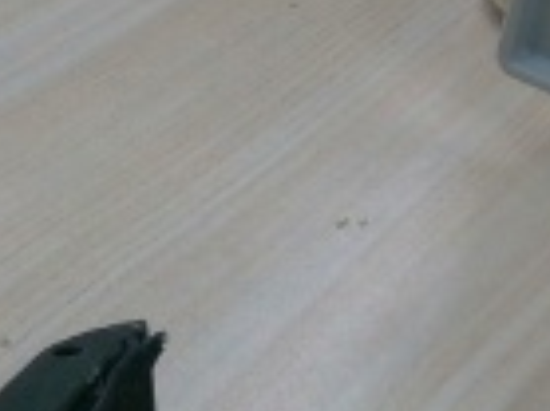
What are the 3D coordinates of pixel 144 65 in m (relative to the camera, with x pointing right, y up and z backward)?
(-0.028, 0.030, -0.199)

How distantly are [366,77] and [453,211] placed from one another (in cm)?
4.2

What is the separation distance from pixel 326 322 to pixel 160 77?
0.073 m

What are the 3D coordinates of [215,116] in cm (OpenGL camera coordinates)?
(-1.2, 1.8, -18.8)

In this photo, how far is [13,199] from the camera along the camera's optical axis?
17.3 cm

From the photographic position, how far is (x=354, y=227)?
168 mm

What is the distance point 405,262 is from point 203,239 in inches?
1.51

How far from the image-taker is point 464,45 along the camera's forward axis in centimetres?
20.3

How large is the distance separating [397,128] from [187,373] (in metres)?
0.072

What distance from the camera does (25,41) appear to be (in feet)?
0.669

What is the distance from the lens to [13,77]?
19.6cm

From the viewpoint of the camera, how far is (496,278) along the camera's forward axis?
0.158 metres

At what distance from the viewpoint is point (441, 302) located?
155 mm

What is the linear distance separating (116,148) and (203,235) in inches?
1.14

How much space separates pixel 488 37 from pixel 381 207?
2.40 inches

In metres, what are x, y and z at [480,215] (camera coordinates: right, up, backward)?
(0.041, -0.002, -0.169)

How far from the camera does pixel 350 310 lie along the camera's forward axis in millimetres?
155

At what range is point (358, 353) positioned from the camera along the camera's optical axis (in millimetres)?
149
